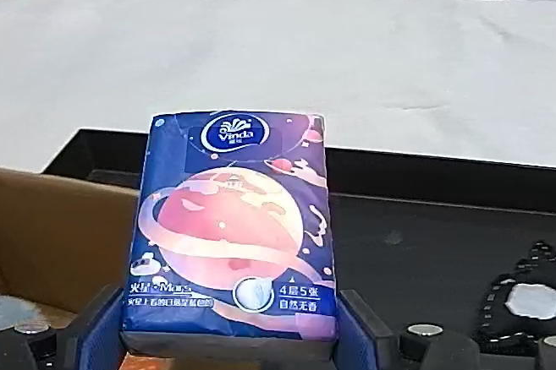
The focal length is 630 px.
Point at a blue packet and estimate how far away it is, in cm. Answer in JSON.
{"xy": [229, 261], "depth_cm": 13.2}
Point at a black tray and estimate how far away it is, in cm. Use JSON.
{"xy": [426, 231], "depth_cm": 35.6}
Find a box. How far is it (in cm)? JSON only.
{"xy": [46, 242], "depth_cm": 29.9}
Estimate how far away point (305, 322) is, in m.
0.122
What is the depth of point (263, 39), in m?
0.608
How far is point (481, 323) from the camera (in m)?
0.285
